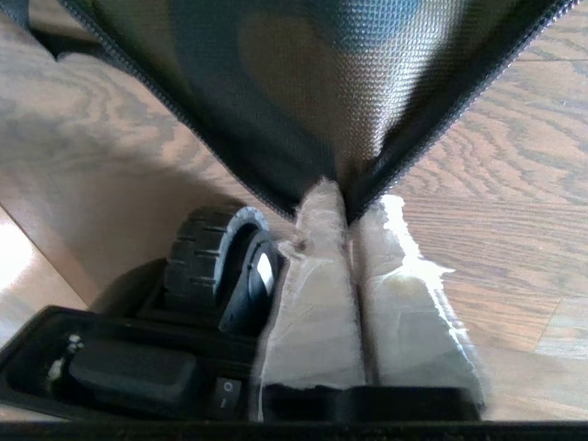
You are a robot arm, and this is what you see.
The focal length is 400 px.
1. Now determine: the spot at pixel x=437, y=160 or the spot at pixel x=13, y=166, which is farther from the camera?
That would be the spot at pixel x=13, y=166.
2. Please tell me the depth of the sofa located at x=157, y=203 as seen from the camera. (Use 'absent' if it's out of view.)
absent
3. Find the wooden floor. Give the pixel, then the depth in meters. (Use 'absent' if it's out of view.)
x=563, y=184, 0.309 m
